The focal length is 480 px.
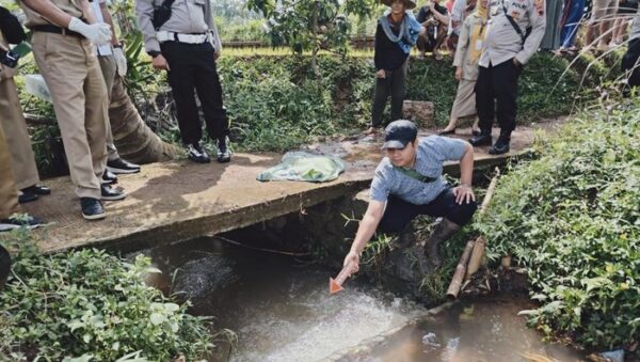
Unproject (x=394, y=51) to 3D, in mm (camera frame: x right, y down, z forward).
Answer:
(878, -1528, 5648)

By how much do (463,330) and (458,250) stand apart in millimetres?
742

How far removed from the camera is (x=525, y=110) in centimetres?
745

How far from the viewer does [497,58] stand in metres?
4.66

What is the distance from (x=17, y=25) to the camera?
3371mm

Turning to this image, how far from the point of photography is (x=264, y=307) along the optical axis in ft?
13.3

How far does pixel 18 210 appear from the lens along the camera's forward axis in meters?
3.27

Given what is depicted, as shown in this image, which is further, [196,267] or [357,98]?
[357,98]

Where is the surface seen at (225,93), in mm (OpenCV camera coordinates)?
(-1385, -1283, 7000)

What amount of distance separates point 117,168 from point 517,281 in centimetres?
375

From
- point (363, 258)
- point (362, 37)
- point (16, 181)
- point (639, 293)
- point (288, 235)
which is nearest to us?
point (639, 293)

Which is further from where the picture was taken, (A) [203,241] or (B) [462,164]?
(A) [203,241]

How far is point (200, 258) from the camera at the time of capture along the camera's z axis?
500 centimetres

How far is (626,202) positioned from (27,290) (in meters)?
3.88

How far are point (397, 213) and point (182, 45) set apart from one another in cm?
240

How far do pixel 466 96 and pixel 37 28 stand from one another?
456cm

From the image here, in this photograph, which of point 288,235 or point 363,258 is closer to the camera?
point 363,258

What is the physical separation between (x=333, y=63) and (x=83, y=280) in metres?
6.09

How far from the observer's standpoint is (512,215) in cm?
398

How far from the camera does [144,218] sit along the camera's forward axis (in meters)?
3.45

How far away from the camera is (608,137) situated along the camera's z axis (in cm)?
410

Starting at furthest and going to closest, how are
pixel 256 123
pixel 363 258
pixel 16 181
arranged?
pixel 256 123, pixel 363 258, pixel 16 181

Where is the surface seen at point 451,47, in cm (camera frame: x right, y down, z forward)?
(225, -227, 813)
